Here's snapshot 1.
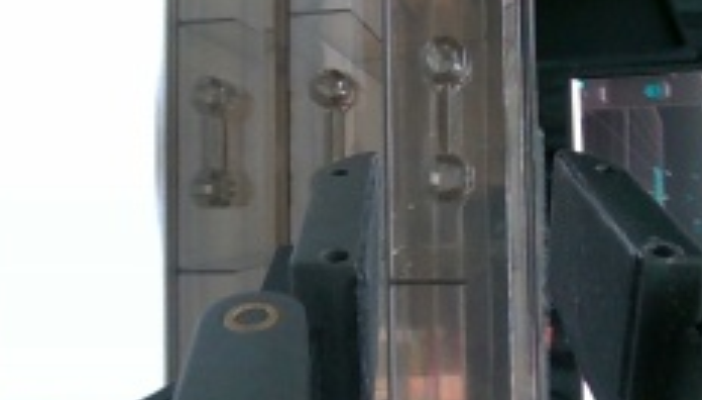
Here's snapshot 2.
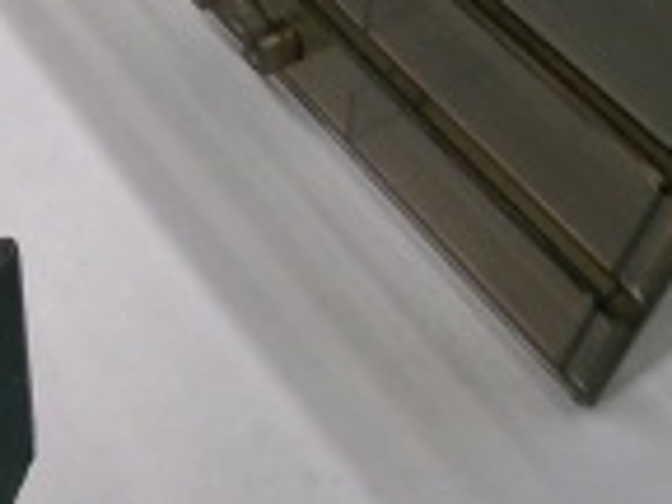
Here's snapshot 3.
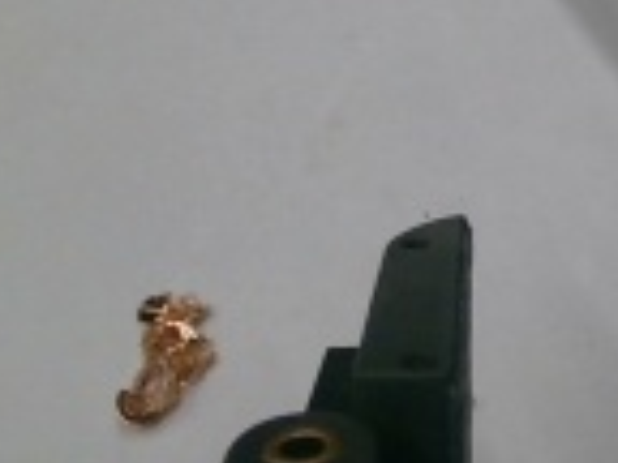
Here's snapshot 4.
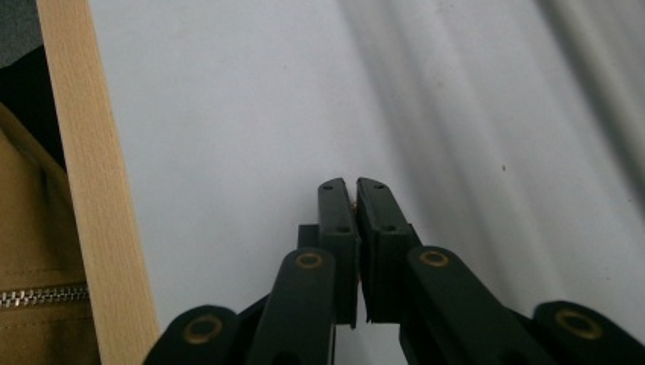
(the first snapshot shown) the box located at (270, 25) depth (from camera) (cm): 18
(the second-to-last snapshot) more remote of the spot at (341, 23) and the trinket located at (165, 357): spot at (341, 23)
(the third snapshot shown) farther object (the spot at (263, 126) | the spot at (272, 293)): spot at (263, 126)
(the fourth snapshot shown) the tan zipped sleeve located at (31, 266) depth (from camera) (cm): 15
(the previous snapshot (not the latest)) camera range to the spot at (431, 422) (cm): 7
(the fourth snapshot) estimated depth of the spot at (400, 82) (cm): 12
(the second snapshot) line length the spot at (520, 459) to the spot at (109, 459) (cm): 8
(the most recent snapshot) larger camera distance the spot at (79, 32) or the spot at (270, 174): spot at (79, 32)
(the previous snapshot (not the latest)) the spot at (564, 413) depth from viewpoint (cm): 16
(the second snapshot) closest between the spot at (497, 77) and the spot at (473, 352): spot at (497, 77)
